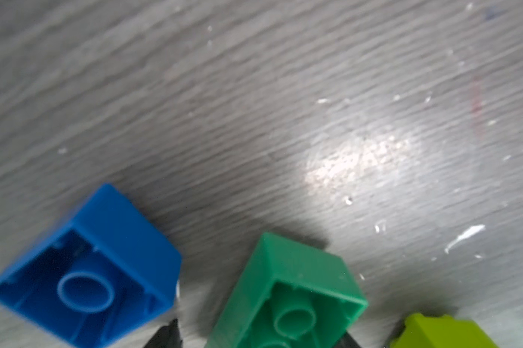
<question>If the gripper were lined up over the dark green brick at column 277, row 333 but meant to reach the blue brick at column 90, row 271, which way should it shift in the image, right or left?</question>
<answer>left</answer>
<question>If this image were rotated a full 360 degrees, on which side of the blue brick at column 90, row 271 would the dark green brick at column 277, row 333 be, left or right?</question>
<answer>right</answer>
<question>If the photo is revealed on screen with an upward wipe, which of the dark green brick at column 277, row 333 or the blue brick at column 90, row 271 shows up first?</question>
<answer>the dark green brick</answer>
